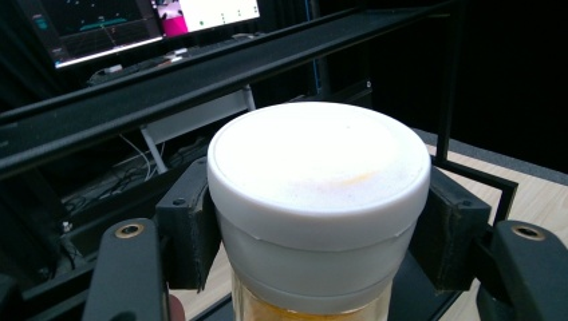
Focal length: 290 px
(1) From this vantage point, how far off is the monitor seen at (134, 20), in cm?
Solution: It's about 151.0 cm away.
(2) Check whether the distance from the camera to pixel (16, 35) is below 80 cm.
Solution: No
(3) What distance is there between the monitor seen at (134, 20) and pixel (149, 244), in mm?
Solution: Approximately 1797 mm.
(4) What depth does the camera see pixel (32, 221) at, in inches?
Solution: It's 49.6 in away.
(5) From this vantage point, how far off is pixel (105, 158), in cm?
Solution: It's roughly 189.0 cm from the lens.
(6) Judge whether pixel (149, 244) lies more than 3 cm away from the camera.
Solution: Yes
